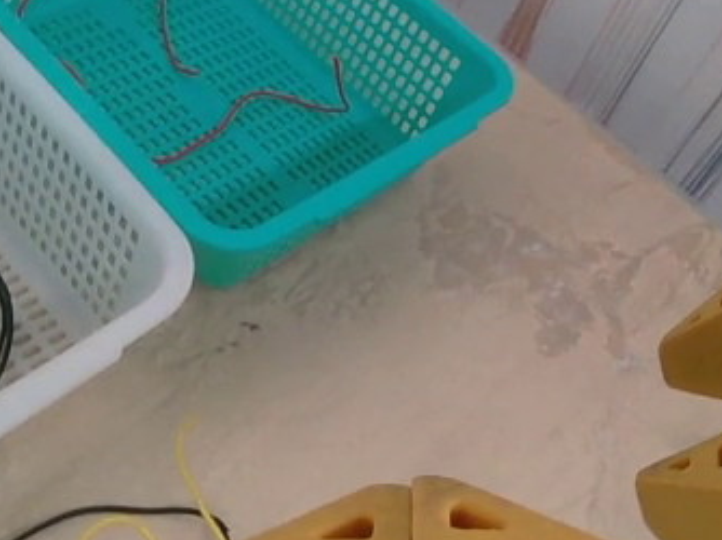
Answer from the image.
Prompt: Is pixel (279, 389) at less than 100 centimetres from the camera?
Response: yep

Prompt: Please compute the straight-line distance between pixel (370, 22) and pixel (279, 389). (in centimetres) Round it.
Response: 28

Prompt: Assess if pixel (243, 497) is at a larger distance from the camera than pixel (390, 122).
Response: nope

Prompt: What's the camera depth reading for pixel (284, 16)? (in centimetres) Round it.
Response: 68

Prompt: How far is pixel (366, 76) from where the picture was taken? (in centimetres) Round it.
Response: 64

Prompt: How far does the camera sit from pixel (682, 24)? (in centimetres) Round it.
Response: 69

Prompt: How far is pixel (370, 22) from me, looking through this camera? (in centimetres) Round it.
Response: 62

